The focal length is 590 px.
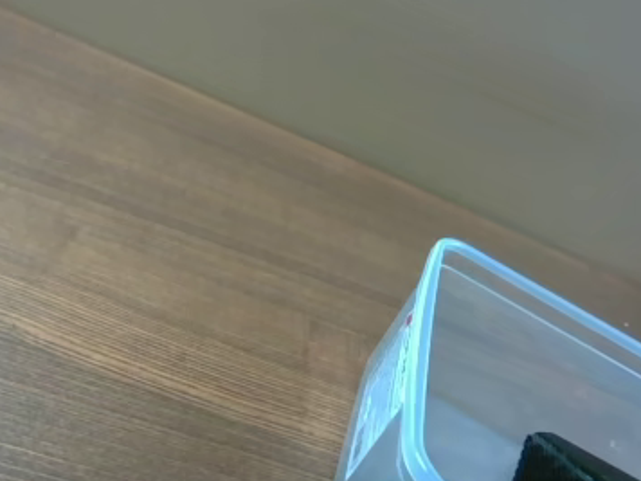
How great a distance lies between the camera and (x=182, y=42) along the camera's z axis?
573mm

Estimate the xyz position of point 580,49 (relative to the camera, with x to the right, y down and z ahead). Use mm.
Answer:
(242, -179, 587)

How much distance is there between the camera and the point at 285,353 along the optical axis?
358 mm

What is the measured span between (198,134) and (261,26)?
0.130 metres

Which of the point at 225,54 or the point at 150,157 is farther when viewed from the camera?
the point at 225,54

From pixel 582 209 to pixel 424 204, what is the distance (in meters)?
0.189

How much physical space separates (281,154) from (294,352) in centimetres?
25.9

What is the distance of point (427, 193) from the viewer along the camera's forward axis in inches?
25.96

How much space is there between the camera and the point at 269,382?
0.332 meters

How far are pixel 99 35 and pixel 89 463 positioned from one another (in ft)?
1.511

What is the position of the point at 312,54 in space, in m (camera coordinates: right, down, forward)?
(-0.010, -0.183, 0.584)

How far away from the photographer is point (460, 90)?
60.8cm

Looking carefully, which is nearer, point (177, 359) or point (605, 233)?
point (177, 359)

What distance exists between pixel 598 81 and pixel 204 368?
19.37 inches

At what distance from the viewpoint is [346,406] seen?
34.8 cm

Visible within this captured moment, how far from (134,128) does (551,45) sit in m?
0.397

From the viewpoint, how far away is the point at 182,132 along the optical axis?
51.6 cm

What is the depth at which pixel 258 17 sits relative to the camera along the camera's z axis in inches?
22.14

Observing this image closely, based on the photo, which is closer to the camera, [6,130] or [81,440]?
[81,440]

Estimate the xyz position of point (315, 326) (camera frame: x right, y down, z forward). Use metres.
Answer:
(-0.004, 0.058, 0.392)

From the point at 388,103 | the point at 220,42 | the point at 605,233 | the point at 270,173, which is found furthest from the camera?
the point at 605,233

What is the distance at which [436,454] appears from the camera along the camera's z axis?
35.3 cm

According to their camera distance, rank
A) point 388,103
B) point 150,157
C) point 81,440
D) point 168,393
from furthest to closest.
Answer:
point 388,103, point 150,157, point 168,393, point 81,440
